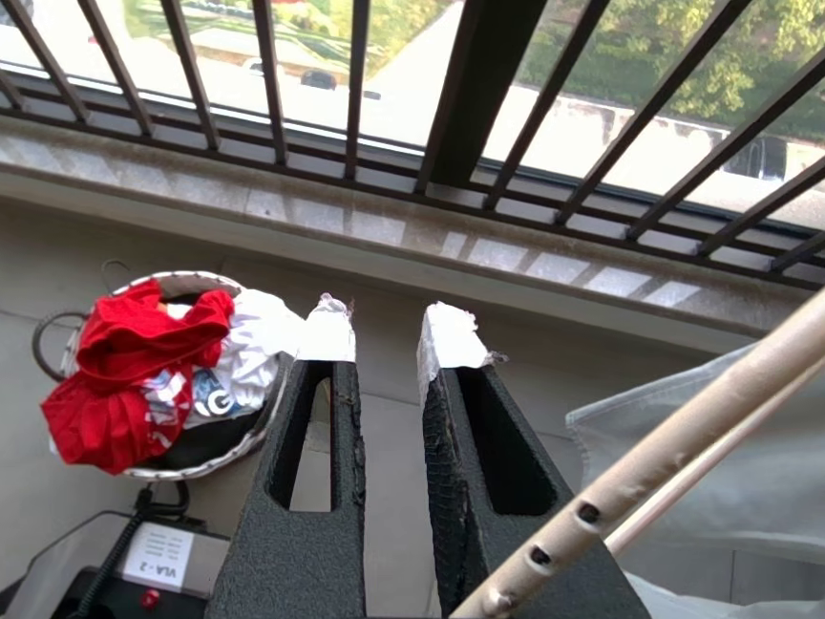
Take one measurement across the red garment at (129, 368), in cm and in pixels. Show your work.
Real size: about 19.2 cm
Opposite edges: (80, 342), (190, 401)
Size in pixels = sqrt((190 - 80)^2 + (401 - 342)^2) = 125 px
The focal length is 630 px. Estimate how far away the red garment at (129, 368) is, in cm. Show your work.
Distance from the camera = focal length * real size / size in pixels = 630 * 19.2 / 125 = 96.8 cm
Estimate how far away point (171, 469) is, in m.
1.027
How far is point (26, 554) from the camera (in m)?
1.310
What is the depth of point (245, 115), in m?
1.104
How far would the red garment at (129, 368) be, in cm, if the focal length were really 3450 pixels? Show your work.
Distance from the camera = focal length * real size / size in pixels = 3450 * 19.2 / 125 = 529.9 cm
